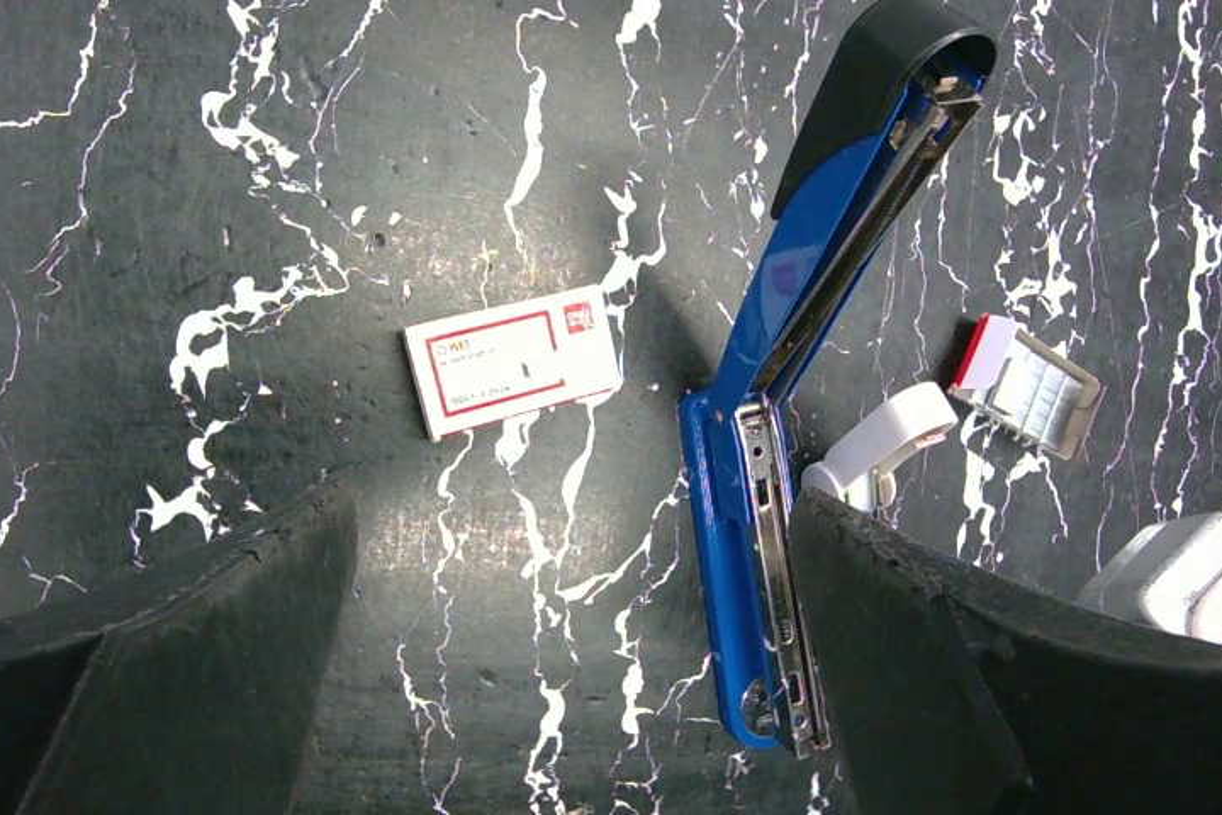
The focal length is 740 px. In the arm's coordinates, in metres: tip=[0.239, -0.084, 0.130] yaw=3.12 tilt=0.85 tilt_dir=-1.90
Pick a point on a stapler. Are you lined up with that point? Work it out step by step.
Stapler: pixel (898, 97)
Spot straight below the gripper: (466, 439)
Gap right in the picture: about 0.072 m
Gap up in the picture: about 0.086 m
Picture right, in the arm's axes = (cos(yaw), sin(yaw)) = (cos(3.12), sin(3.12)) = (-1.000, 0.022)
Picture up, in the arm's axes = (-sin(yaw), cos(yaw)) = (-0.022, -1.000)
Move = gap right * picture right + gap up * picture up = 0.072 * (-1.000, 0.022) + 0.086 * (-0.022, -1.000) = (-0.074, -0.084) m
Goal = tip + move = (0.239, -0.084) + (-0.074, -0.084) = (0.165, -0.168) m
Distance to move = sqrt((-0.074)^2 + (-0.084)^2) = 0.112 m
Lined up (within 0.02 m)? 0.112 >= 0.02, so no
